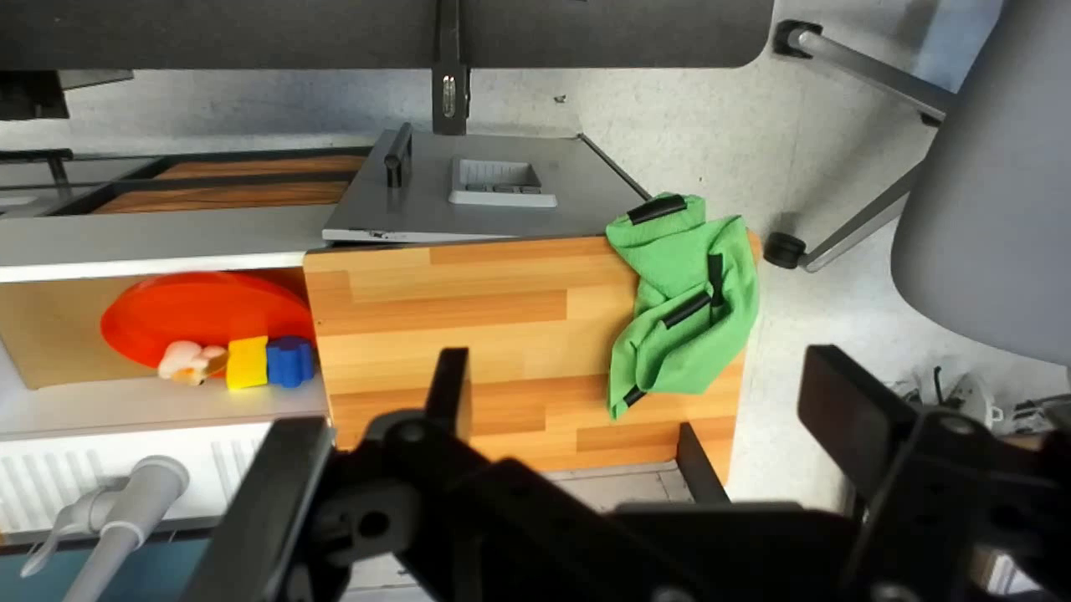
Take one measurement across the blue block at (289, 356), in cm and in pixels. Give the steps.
Actual size ≈ 5.2 cm
Edge pixels: (288, 336), (291, 387)
Size in the image = √((291 − 288)² + (387 − 336)²) = 51 px
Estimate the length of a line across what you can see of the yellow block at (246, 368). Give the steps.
Actual size ≈ 4.9 cm
Edge pixels: (246, 339), (246, 387)
Size in the image = 387 − 339 = 48 px
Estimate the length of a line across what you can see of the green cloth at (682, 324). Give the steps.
Actual size ≈ 16.4 cm
Edge pixels: (681, 210), (683, 393)
Size in the image = √((683 − 681)² + (393 − 210)²) = 183 px
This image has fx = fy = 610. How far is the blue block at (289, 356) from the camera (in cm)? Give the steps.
Depth = focal length × actual size ÷ size in the image = 610 × 5.2 ÷ 51 = 62.2 cm
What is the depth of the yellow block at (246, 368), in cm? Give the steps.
Depth = focal length × actual size ÷ size in the image = 610 × 4.9 ÷ 48 = 62.3 cm
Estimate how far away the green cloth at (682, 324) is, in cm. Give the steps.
Depth = focal length × actual size ÷ size in the image = 610 × 16.4 ÷ 183 = 54.7 cm
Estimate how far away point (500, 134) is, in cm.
107.0
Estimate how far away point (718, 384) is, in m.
0.616
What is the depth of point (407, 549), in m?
0.114
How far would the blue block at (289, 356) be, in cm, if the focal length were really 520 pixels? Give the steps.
Depth = focal length × actual size ÷ size in the image = 520 × 5.2 ÷ 51 = 53.0 cm
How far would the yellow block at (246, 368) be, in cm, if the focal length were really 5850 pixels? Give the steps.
Depth = focal length × actual size ÷ size in the image = 5850 × 4.9 ÷ 48 = 597.2 cm
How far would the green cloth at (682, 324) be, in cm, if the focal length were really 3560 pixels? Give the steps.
Depth = focal length × actual size ÷ size in the image = 3560 × 16.4 ÷ 183 = 319.0 cm
